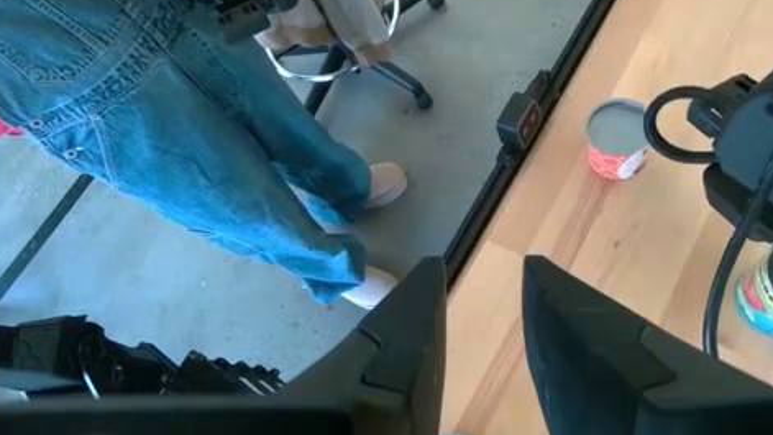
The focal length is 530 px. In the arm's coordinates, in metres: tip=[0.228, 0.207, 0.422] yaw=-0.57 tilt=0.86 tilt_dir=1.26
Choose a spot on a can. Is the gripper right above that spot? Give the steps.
Can: pixel (617, 141)
Going straight down, the gripper lands at: (576, 411)
Error right in the image ≈ 0.069 m
Error up in the image ≈ 0.238 m
Image right, in the arm's axes = (cos(yaw), sin(yaw)) = (cos(-0.57), sin(-0.57)) = (0.842, -0.540)
Image up, in the arm's axes = (-sin(yaw), cos(yaw)) = (0.540, 0.842)
Move = error right · image right + error up · image up = 0.069 · (0.842, -0.540) + 0.238 · (0.540, 0.842) = (0.187, 0.163) m
New position = tip + move = (0.228, 0.207) + (0.187, 0.163) = (0.415, 0.370) m
Distance to move = √(0.187² + 0.163²) = 0.248 m
Lined up (within 0.02 m)? 0.248 ≥ 0.02, so no
